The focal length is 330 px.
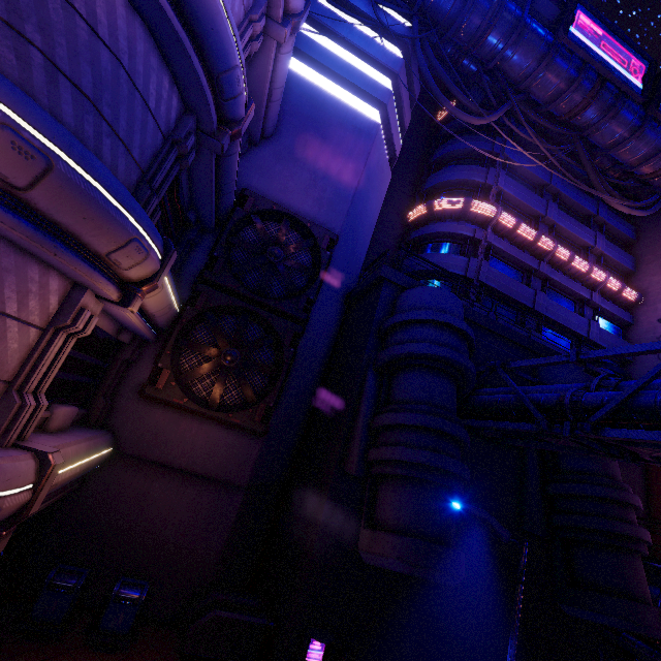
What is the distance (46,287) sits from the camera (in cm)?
572

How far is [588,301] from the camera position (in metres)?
23.8

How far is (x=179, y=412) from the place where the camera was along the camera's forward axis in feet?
36.9

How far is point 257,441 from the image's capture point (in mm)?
11875

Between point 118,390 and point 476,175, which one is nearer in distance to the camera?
point 118,390

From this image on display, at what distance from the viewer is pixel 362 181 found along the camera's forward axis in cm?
1603

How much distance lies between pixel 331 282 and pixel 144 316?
25.6 ft

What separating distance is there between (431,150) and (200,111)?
81.1 feet

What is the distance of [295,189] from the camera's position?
14.5m

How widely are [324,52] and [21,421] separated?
19759mm

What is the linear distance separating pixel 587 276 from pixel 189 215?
26.4 meters

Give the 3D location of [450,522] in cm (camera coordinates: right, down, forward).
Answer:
(302, 481, 830)

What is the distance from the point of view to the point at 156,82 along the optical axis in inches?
262

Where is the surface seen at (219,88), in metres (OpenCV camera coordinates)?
(-2.52, -5.50, 7.50)

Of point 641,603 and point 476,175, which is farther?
point 476,175

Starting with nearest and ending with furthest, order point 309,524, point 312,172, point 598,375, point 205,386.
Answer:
point 598,375, point 309,524, point 205,386, point 312,172

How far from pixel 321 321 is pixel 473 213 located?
14288 millimetres

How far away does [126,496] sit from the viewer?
10.3 metres

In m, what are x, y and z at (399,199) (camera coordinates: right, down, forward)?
(5.32, -10.12, 25.59)

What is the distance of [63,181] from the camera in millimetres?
4668

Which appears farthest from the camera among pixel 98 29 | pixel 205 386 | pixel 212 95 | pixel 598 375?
pixel 205 386

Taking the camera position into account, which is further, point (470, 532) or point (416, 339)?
point (470, 532)

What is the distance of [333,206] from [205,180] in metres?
6.50
